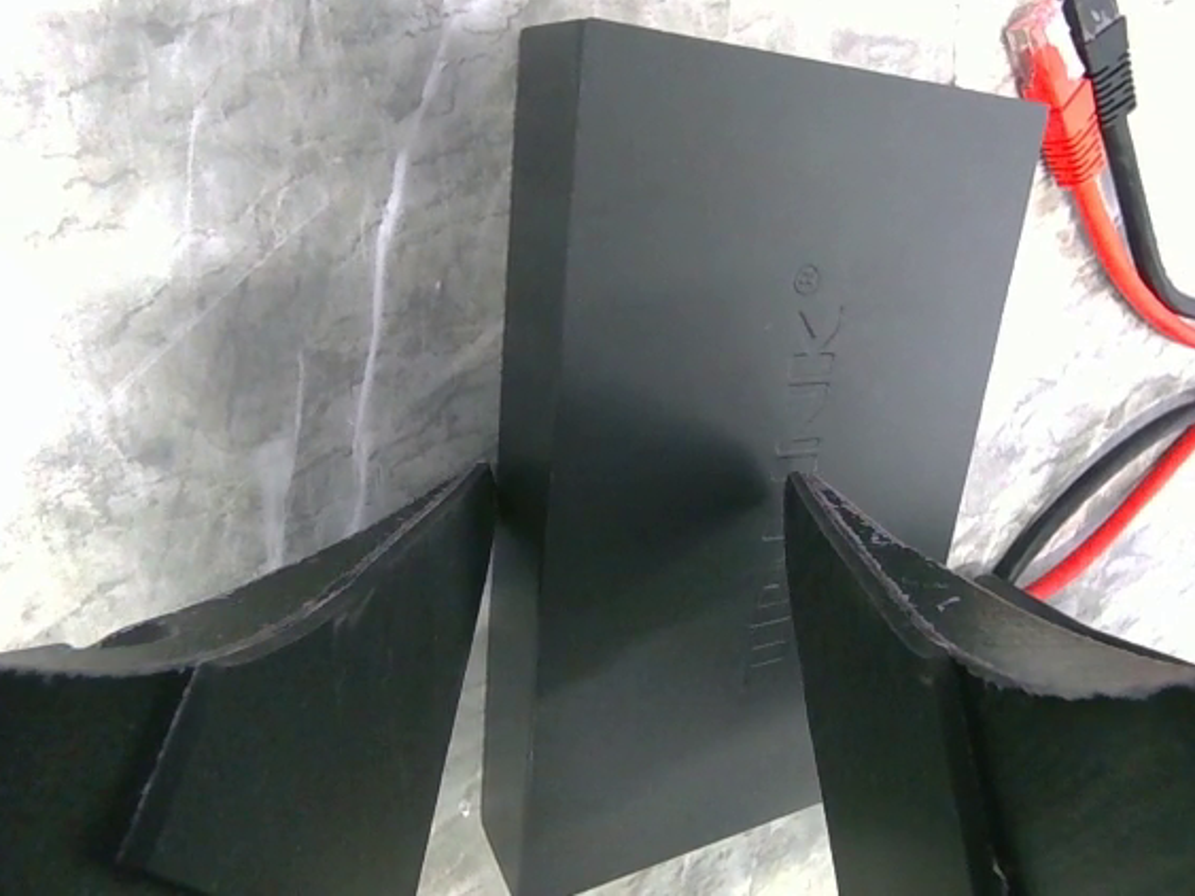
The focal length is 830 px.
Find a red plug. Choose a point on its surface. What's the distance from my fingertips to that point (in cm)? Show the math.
Where the fingertips would meet: at (632, 490), depth ≈ 14.9 cm
Red plug: at (1047, 69), depth ≈ 18.0 cm
Forward = object depth − fingertip depth = 18.0 − 14.9 = 3.1 cm
Right of the fingertips ≈ 8.9 cm
Down from the fingertips ≈ -8.8 cm
Straight-line distance = √(forward² + right² + down²) = √(3.1² + 8.9² + (-8.8)²) = 12.9 cm
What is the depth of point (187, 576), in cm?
13.2
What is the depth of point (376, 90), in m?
0.124
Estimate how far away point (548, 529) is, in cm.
13.3
